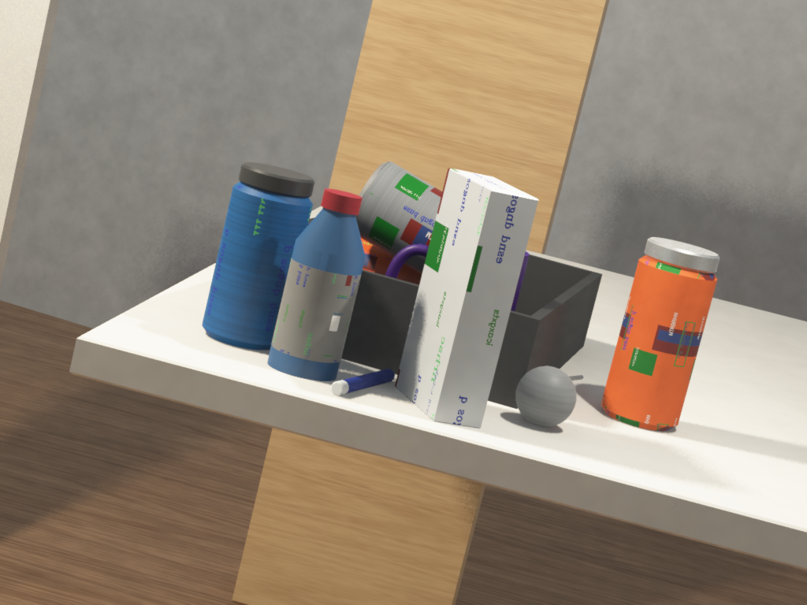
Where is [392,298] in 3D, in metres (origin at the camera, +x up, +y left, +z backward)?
(0.003, 0.009, -1.571)

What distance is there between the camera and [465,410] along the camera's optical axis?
144.9 centimetres

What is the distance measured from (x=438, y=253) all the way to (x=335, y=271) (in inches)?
3.26

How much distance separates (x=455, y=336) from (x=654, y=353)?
0.745 ft

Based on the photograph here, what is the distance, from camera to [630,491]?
1.404 metres

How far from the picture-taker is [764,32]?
424.8 centimetres

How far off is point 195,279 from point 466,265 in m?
0.419

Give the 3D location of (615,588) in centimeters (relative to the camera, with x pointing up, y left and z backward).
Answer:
(-54.2, -40.0, -365.3)

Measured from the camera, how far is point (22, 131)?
276.3 centimetres

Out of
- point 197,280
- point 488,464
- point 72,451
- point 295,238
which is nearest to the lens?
point 488,464

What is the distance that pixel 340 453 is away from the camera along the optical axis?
9.902 feet

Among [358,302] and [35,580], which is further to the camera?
[35,580]

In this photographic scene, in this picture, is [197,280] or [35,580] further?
[35,580]

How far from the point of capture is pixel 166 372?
1.436 metres

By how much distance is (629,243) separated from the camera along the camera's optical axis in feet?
14.358

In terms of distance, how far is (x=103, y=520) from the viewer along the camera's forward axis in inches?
130.94

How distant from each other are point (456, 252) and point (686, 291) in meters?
0.228

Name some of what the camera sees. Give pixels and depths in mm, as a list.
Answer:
- pen (362, 381): 1482 mm
- box (465, 297): 1427 mm
